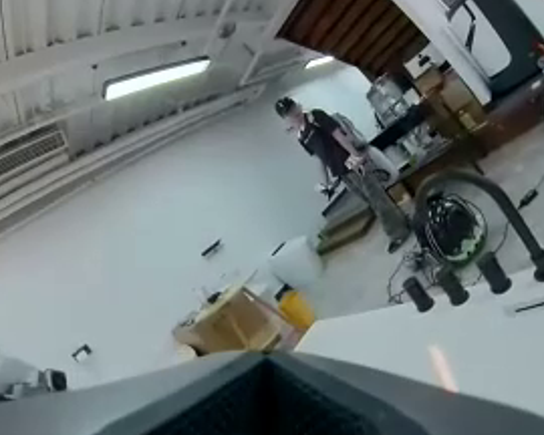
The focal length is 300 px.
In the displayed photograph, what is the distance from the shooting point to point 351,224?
374.8 centimetres

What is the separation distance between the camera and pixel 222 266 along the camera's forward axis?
3.440 m

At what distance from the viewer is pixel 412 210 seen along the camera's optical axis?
9.850ft

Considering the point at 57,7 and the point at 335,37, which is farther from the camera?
the point at 335,37

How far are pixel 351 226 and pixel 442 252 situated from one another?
6.940ft

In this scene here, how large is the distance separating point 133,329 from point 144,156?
6.539 feet

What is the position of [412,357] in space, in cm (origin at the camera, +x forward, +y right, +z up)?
(60.9, 31.0, -31.2)

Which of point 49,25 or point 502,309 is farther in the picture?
point 49,25

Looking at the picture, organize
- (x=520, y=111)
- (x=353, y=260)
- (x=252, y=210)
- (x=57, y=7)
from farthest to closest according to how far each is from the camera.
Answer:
(x=252, y=210)
(x=353, y=260)
(x=520, y=111)
(x=57, y=7)

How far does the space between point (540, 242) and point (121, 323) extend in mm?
3287

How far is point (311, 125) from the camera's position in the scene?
2367 mm

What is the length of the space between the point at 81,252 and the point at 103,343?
3.032ft

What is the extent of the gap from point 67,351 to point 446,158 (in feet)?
13.161

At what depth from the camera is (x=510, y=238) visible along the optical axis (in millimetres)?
1411

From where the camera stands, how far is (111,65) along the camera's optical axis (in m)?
2.244

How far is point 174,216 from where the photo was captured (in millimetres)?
3375

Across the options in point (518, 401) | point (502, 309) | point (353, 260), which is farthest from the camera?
point (353, 260)

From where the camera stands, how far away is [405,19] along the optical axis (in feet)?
11.676

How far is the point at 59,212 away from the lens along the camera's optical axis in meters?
2.743

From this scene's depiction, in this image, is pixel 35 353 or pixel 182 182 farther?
pixel 182 182

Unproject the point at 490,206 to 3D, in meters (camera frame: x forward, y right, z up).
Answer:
(1.818, 1.497, 0.060)

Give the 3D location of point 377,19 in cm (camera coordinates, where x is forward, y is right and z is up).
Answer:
(354.1, 147.0, 270.3)

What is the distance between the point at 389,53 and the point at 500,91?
2153 mm
